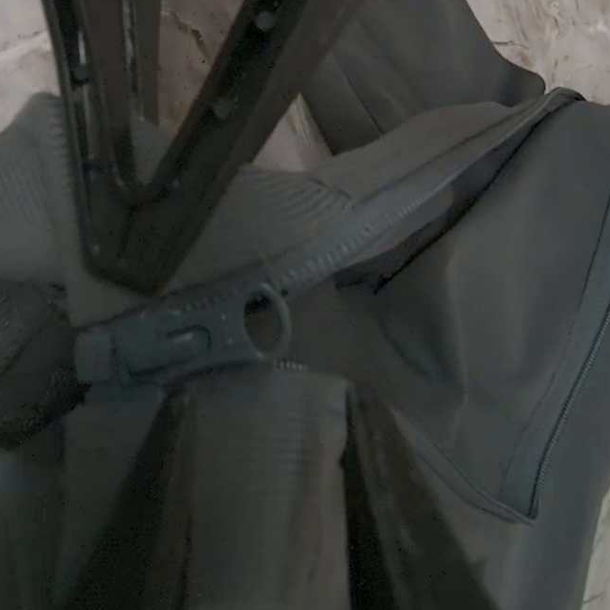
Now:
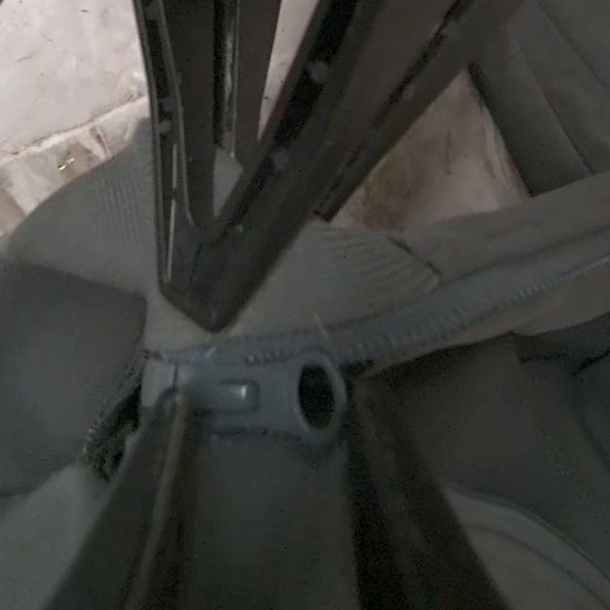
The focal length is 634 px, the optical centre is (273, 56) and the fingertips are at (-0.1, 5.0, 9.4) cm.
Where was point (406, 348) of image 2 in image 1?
[325, 269]
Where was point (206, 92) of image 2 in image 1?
[115, 57]
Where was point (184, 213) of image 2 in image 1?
[112, 179]
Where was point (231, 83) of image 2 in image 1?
[131, 48]
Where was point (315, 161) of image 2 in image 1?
[257, 107]
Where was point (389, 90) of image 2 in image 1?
[315, 37]
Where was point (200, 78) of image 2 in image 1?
[108, 43]
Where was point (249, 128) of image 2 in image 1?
[154, 91]
